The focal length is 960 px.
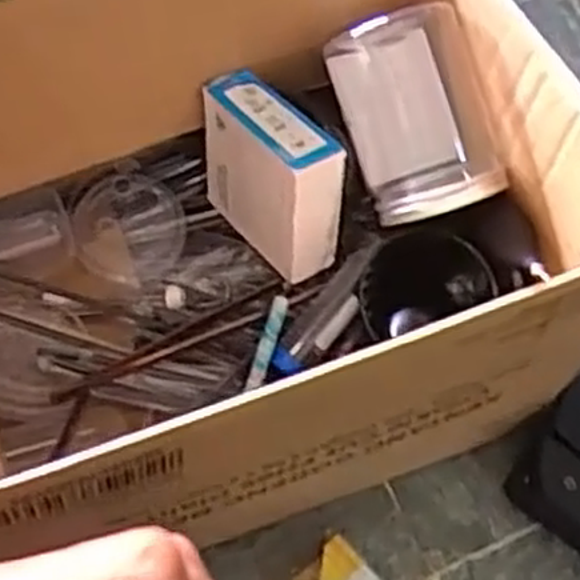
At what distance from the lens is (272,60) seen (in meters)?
0.69

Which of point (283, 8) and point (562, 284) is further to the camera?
point (283, 8)

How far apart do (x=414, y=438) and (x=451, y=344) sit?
0.449 feet

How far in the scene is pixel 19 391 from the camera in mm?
640

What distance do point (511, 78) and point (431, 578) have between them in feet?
1.11

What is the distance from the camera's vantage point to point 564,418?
0.69 metres

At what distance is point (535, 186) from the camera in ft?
2.10

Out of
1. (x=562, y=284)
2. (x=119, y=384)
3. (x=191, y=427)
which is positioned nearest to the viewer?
(x=191, y=427)

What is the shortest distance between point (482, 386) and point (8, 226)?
0.36m

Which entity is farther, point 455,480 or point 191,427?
point 455,480

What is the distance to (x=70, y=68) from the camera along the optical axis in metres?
0.63

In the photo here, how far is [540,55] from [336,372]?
0.26m

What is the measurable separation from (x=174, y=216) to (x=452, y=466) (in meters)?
0.28

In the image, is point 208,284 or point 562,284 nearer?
point 562,284

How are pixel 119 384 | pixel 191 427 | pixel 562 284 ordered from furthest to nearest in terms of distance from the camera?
pixel 119 384 → pixel 562 284 → pixel 191 427

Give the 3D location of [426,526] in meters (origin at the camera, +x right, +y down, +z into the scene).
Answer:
(0.094, 0.164, 0.693)

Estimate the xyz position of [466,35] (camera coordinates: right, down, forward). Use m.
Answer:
(0.116, -0.169, 0.635)

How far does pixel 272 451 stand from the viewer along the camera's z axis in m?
0.52

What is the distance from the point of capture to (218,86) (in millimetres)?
671

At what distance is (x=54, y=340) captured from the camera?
2.215 ft

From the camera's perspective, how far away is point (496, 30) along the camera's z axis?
0.62 meters

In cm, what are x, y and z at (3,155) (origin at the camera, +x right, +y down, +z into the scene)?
(-19.6, -9.2, 64.0)

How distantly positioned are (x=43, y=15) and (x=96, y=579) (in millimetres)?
425
